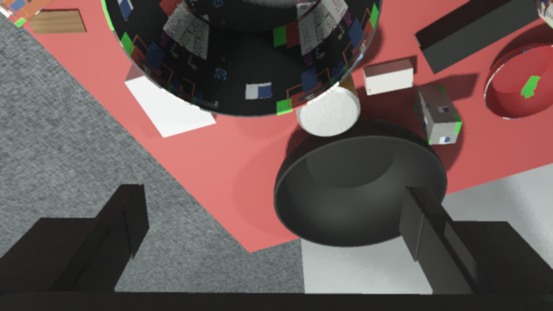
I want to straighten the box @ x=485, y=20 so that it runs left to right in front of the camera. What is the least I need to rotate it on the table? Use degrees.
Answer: 36 deg
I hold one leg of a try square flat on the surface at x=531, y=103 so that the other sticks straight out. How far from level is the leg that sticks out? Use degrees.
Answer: 29 deg
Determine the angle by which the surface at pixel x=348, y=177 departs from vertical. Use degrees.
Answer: 90 deg
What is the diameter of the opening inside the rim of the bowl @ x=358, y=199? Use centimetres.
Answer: 24.9 cm
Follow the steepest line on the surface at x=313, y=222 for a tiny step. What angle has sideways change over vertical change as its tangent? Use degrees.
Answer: 21 deg
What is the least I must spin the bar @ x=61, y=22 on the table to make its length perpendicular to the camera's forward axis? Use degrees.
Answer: 1 deg
